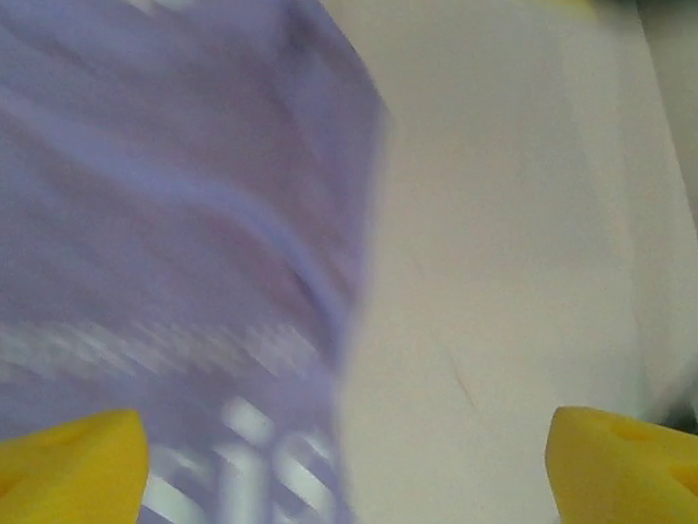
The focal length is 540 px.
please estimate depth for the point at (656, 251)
About 509 mm.

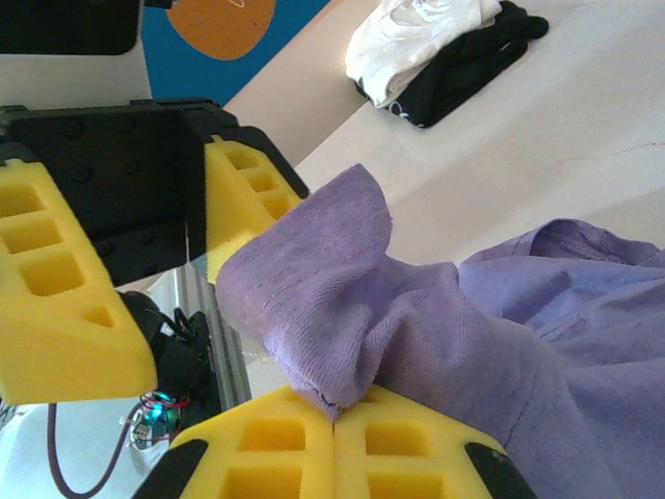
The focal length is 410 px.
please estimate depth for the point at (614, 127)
About 336 mm.

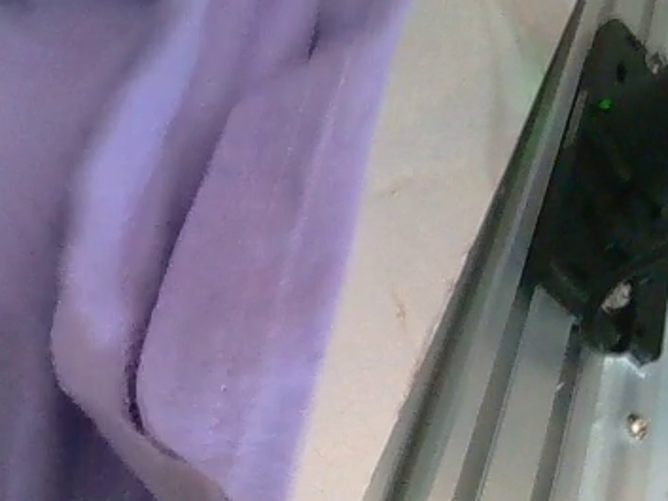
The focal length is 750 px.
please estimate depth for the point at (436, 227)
About 270 mm.

